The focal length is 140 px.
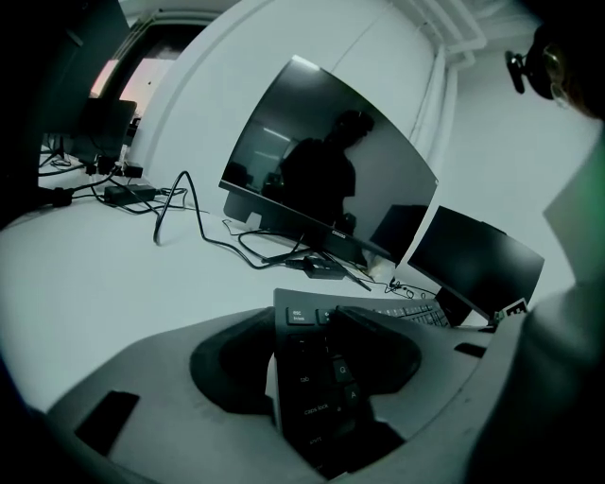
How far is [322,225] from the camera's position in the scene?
1.152ft

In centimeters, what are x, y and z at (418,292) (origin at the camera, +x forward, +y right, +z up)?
(62.0, 60.7, -27.7)

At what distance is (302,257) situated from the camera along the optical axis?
0.38 m

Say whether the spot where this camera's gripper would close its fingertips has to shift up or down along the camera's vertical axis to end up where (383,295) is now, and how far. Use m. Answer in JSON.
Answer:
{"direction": "down", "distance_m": 0.126}

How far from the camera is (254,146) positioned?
253 mm

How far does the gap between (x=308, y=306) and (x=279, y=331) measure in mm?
28

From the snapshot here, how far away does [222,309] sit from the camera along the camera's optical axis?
0.15 m

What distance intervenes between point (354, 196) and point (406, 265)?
67.5 centimetres

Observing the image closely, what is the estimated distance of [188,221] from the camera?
27.7 centimetres

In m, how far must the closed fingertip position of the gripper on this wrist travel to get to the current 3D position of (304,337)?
0.03

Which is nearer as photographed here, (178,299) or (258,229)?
(178,299)

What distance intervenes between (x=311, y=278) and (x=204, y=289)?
8.51 inches

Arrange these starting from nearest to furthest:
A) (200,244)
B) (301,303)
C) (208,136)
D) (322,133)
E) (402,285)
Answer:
(301,303)
(200,244)
(322,133)
(208,136)
(402,285)

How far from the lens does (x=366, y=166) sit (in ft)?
1.06

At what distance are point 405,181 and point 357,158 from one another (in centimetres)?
18.5

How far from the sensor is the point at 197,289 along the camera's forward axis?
0.15m

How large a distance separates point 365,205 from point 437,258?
0.44 meters

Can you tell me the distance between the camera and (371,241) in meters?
0.41

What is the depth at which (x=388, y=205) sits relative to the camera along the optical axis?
38.0cm

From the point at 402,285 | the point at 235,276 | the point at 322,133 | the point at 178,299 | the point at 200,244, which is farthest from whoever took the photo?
the point at 402,285

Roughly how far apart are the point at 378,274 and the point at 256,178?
0.51 m

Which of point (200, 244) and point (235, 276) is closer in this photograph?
point (235, 276)

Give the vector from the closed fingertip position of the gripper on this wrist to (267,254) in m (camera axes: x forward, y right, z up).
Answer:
(0.211, -0.092, 0.021)

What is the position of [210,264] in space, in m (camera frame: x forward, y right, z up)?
(0.203, -0.150, -0.038)

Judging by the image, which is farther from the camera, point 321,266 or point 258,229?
point 258,229

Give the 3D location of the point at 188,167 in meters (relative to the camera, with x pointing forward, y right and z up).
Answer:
(0.379, -0.397, 0.250)

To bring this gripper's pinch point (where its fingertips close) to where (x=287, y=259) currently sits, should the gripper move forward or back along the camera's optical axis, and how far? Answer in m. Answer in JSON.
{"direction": "forward", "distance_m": 0.215}
